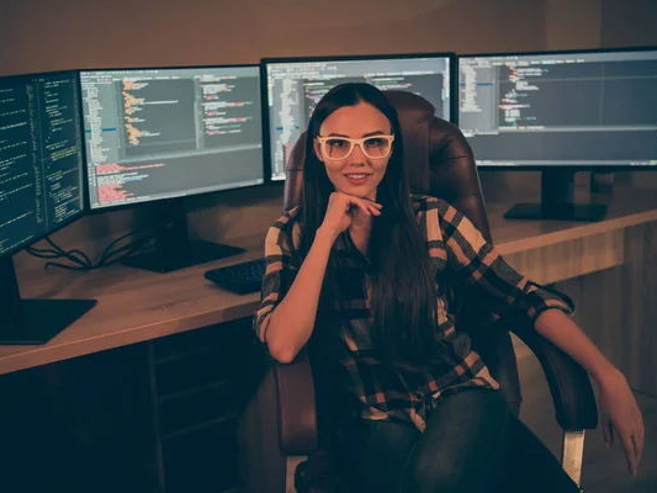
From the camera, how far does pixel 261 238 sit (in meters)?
2.41

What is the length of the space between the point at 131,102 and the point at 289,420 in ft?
3.25

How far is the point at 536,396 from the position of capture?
296 cm

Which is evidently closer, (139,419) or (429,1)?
(139,419)

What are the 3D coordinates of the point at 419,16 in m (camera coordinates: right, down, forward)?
(0.30, -0.76, 2.72)

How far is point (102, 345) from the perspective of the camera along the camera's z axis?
1.59 metres

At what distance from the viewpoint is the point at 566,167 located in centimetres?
245

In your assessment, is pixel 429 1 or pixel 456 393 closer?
pixel 456 393

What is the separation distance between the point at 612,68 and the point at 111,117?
142 centimetres

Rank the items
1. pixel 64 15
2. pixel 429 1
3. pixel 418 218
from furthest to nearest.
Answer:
1. pixel 429 1
2. pixel 64 15
3. pixel 418 218

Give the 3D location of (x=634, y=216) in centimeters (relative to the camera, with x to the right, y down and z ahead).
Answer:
(89, -9, 241)

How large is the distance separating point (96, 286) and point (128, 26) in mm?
709

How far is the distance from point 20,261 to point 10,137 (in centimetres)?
65

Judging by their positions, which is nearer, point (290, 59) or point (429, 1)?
point (290, 59)

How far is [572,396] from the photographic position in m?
1.44

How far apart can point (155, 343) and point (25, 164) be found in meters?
0.70

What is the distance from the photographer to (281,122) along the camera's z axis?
7.44ft

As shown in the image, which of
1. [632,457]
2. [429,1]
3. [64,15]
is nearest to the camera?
[632,457]

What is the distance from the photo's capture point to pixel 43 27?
2.03 metres

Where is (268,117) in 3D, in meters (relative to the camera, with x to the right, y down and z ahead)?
(-0.16, -0.35, 2.23)

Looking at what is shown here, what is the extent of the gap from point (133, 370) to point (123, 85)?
705 mm

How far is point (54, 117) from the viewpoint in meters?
1.72

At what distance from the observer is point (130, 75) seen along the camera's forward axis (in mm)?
1964
